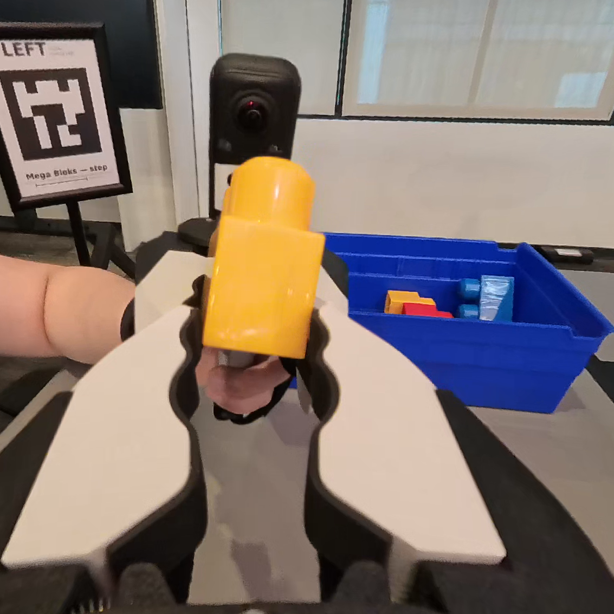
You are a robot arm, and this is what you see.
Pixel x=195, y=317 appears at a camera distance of 11.9 cm.
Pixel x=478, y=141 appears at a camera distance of 276.5 cm.
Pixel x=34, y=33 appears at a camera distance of 74.7 cm.
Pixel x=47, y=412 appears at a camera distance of 8.1 cm.
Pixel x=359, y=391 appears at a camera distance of 9.4 cm.
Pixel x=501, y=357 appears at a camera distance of 40.7 cm.
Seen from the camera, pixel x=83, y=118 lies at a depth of 84.2 cm.
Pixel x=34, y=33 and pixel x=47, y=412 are 93.4 cm apart.
